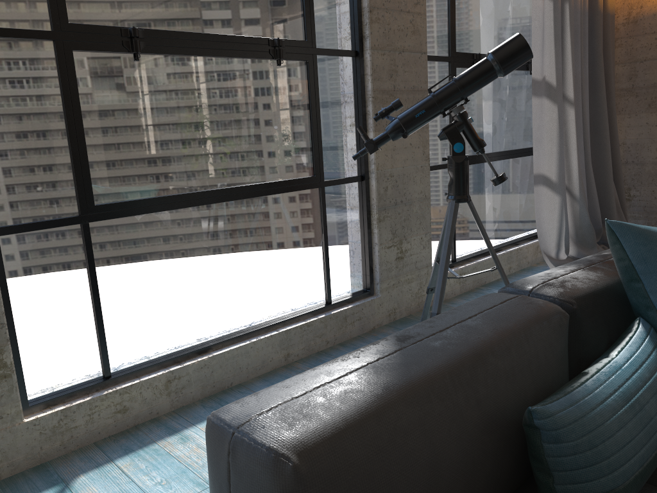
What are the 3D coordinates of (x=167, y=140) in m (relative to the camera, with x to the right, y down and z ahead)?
(-0.63, -0.42, 2.23)

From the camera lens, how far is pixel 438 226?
349 cm

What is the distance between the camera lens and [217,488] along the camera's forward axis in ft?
2.65

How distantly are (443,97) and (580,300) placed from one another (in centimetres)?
128

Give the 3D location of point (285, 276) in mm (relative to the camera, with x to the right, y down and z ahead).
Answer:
(-203, 142, 2714)

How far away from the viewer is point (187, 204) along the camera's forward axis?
91.0 inches

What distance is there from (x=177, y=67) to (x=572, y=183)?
9.41 feet

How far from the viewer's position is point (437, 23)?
10.7 ft

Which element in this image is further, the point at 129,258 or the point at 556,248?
the point at 556,248

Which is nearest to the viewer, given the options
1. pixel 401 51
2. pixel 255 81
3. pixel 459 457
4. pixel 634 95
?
pixel 459 457

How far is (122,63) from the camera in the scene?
6.83 ft

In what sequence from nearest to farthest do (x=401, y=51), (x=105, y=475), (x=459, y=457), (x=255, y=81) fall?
(x=459, y=457) < (x=105, y=475) < (x=255, y=81) < (x=401, y=51)

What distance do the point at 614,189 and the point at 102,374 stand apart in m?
3.80

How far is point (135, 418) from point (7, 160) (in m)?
1.04

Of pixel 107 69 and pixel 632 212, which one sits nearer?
pixel 107 69

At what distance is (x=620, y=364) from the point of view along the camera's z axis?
112 centimetres

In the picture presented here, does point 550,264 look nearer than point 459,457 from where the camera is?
No

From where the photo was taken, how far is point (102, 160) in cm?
207

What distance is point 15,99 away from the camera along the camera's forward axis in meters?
1.86

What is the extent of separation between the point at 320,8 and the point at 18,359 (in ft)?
6.43

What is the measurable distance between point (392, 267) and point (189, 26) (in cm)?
160

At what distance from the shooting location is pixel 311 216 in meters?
2.78

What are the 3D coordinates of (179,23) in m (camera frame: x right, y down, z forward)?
(-0.58, -0.87, 2.21)
